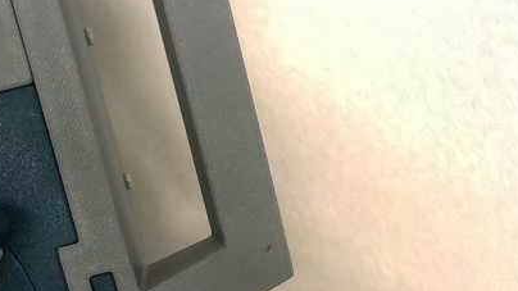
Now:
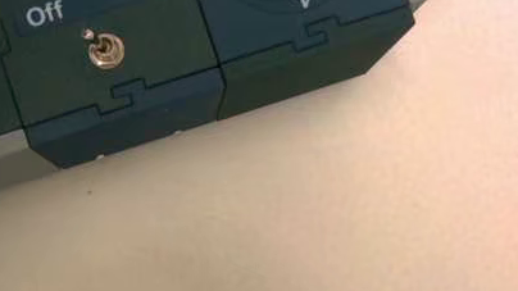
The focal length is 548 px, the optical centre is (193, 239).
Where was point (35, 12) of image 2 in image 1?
out of view
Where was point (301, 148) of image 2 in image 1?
out of view
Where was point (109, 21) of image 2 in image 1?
out of view
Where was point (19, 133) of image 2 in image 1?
out of view
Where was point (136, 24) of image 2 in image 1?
out of view
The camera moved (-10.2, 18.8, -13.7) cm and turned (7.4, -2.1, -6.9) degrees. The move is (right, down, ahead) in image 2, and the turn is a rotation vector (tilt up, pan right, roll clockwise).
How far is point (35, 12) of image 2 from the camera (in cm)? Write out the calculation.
Match in image 1: out of view, so can't triangulate
Estimated depth ≈ 26.7 cm
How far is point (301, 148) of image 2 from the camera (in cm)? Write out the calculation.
Match in image 1: out of view, so can't triangulate
Estimated depth ≈ 35.2 cm
